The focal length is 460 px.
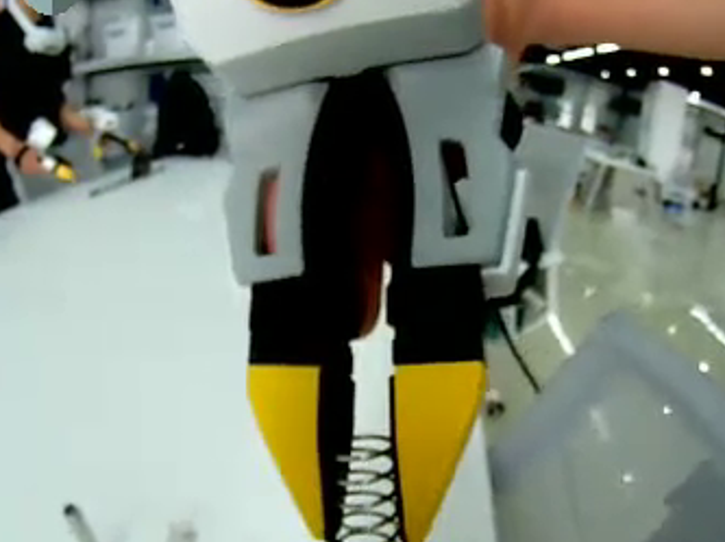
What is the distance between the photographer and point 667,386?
0.787 ft

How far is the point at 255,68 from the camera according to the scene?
11.4 cm

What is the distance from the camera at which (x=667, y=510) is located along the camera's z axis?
202mm

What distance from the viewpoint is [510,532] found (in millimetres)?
287

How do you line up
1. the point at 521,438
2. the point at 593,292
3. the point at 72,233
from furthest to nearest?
the point at 593,292, the point at 72,233, the point at 521,438

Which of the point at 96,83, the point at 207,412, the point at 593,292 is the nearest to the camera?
the point at 207,412

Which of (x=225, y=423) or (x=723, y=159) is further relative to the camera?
(x=723, y=159)

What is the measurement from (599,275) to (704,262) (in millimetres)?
1592

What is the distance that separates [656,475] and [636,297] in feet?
10.69

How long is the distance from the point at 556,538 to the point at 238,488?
23.2 cm

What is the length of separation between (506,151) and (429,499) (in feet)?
0.28

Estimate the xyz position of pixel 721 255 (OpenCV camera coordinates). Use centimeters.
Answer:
(378.6, -30.7, 382.4)

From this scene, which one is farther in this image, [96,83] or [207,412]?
[96,83]

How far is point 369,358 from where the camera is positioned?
0.48 meters

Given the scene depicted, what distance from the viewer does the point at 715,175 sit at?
438.0 cm

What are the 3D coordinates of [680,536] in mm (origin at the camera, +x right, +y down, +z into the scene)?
(183, 143, 184)

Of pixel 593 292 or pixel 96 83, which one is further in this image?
pixel 593 292

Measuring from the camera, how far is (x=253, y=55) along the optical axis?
10.7 cm

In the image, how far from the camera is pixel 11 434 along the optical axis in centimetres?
30.6

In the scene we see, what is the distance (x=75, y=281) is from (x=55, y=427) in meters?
0.35

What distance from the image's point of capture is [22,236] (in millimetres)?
802

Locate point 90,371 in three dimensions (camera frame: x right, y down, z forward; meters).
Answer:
(-0.280, 0.095, 0.408)

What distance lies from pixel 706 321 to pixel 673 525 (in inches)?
134.09
